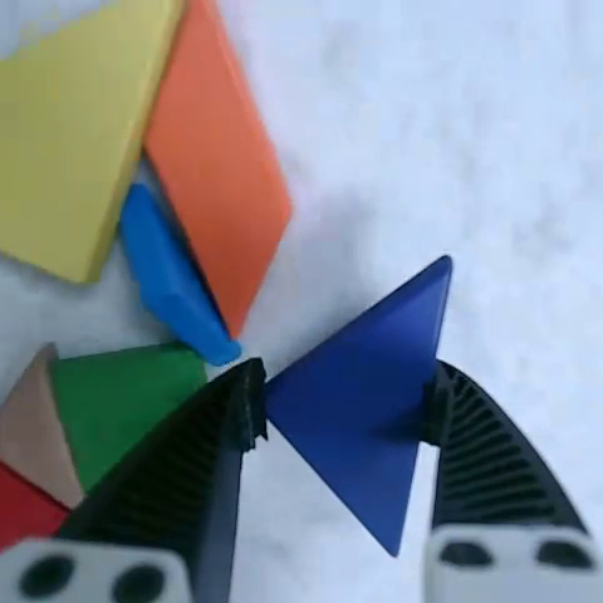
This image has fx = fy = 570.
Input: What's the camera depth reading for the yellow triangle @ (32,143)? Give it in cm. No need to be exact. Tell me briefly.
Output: I'd say 12 centimetres.
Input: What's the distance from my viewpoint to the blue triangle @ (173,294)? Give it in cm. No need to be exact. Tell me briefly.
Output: I'd estimate 12 centimetres.
